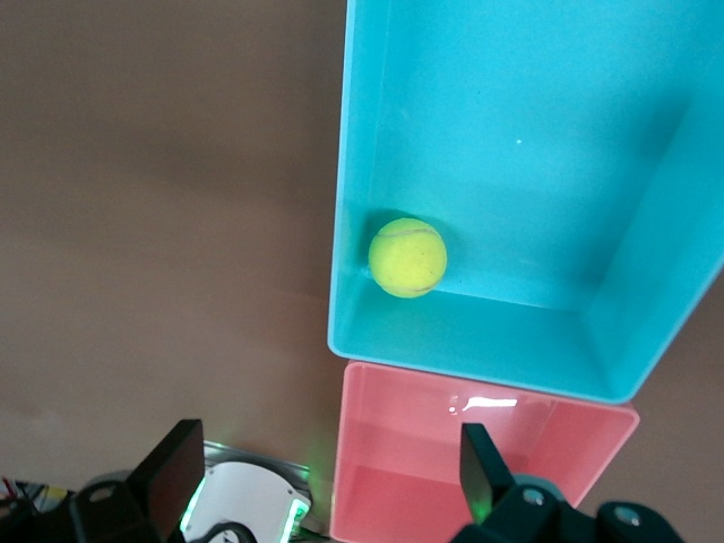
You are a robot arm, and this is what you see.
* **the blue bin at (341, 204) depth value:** 0.281 m
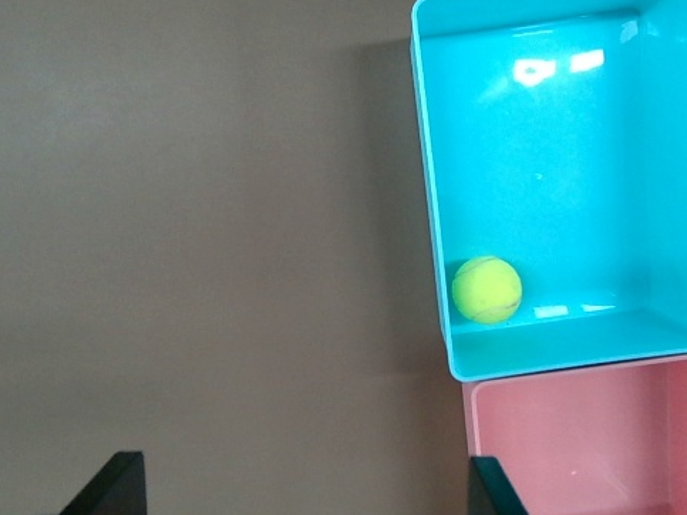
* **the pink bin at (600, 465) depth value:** 0.601 m
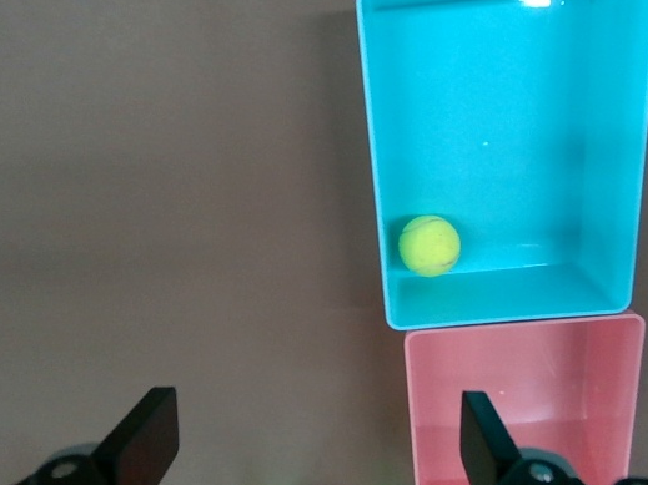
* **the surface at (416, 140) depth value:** 0.517 m
